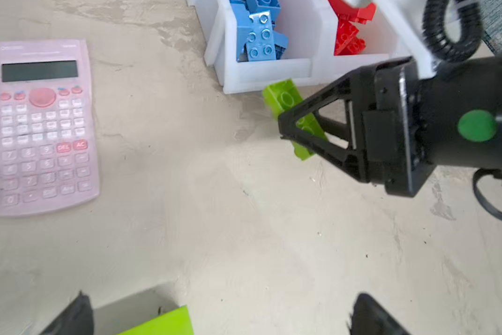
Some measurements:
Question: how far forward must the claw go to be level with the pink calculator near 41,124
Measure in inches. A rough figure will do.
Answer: Approximately 7 in.

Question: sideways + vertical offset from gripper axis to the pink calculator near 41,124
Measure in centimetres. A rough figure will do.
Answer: Move the gripper 15 cm to the left and 3 cm down.

